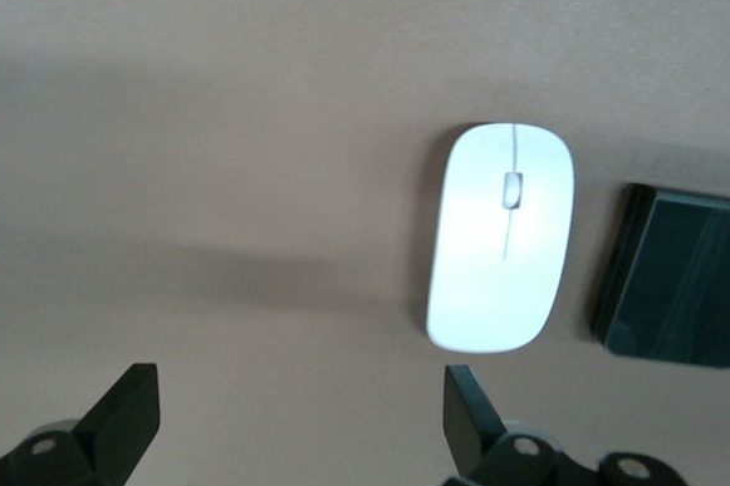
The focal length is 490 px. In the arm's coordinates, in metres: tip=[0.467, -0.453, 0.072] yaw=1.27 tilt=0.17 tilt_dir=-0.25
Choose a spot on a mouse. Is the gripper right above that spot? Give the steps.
Mouse: pixel (508, 183)
Where the gripper would land: (309, 295)
Error right in the picture ≈ 0.085 m
Error up in the picture ≈ 0.059 m
Picture right, in the arm's axes = (cos(yaw), sin(yaw)) = (cos(1.27), sin(1.27)) = (0.296, 0.955)
Picture up, in the arm's axes = (-sin(yaw), cos(yaw)) = (-0.955, 0.296)
Move = error right × picture right + error up × picture up = 0.085 × (0.296, 0.955) + 0.059 × (-0.955, 0.296) = (-0.031, 0.099) m
Goal = tip + move = (0.467, -0.453) + (-0.031, 0.099) = (0.436, -0.354) m
Length of the move = √((-0.031)² + 0.099²) = 0.104 m
Lined up (within 0.02 m)? 0.104 ≥ 0.02, so no
